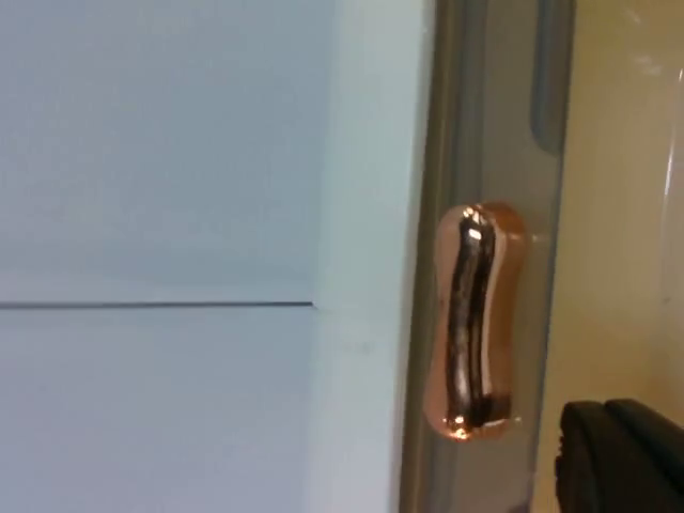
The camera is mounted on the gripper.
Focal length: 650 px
- How far off is pixel x=326, y=431 from whoever took this picture?
- 19.3 inches
- What's the camera depth reading for pixel x=393, y=360?
- 20.3 inches
- Estimate the camera's range to pixel x=305, y=102.
- 17.2 inches
- i need the depth for pixel x=84, y=125
- 14.5 inches
